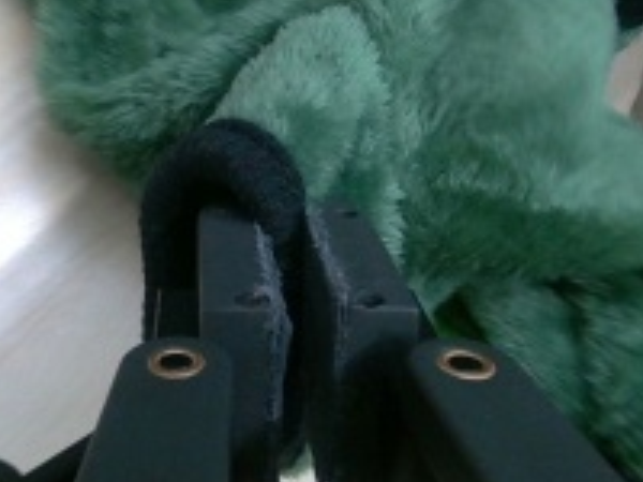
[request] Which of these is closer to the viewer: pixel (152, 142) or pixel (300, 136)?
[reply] pixel (300, 136)
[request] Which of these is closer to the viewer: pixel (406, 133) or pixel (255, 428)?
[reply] pixel (255, 428)
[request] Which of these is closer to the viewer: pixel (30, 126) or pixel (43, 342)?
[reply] pixel (43, 342)
